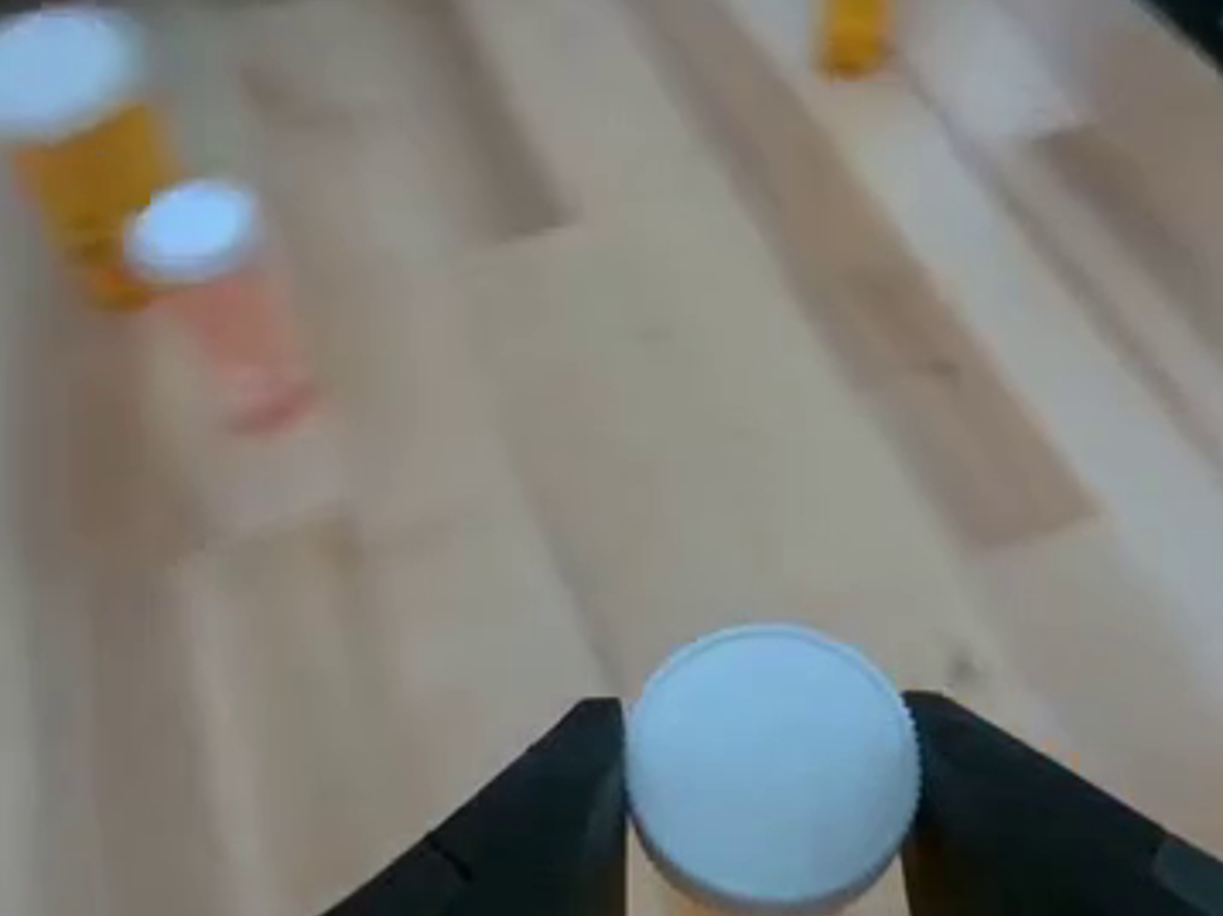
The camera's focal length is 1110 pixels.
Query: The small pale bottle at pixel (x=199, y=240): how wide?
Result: About 0.028 m
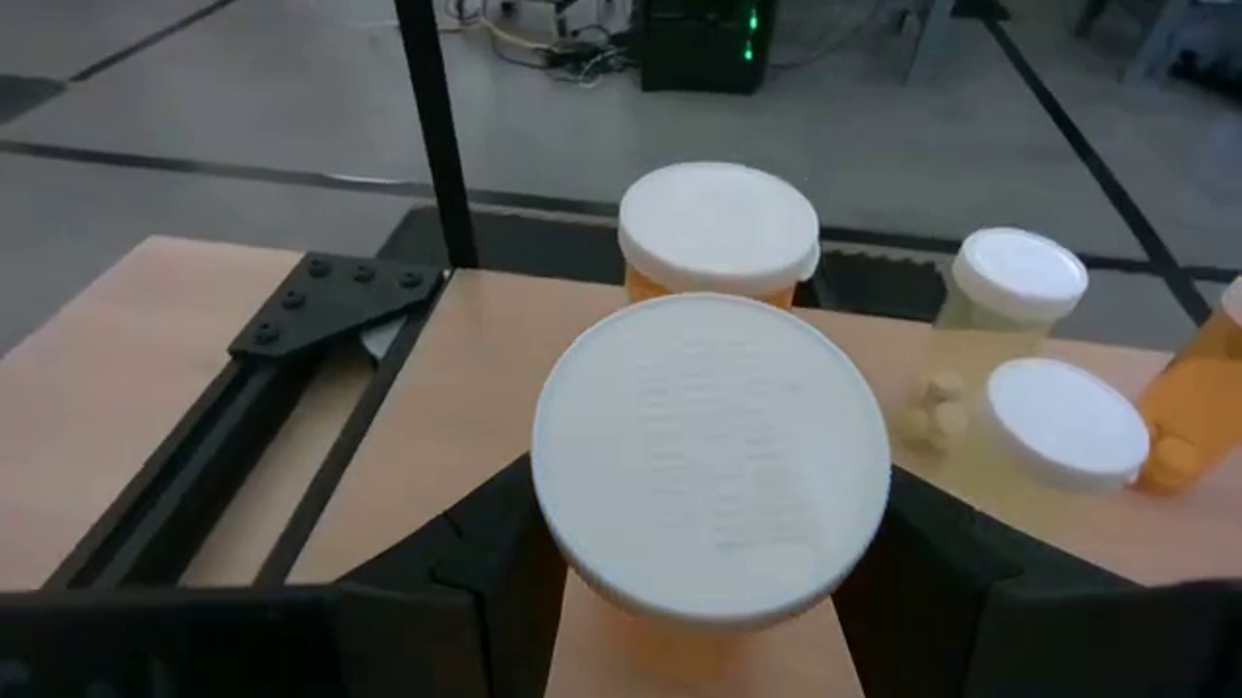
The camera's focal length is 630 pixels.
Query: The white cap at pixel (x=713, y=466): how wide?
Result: About 0.044 m
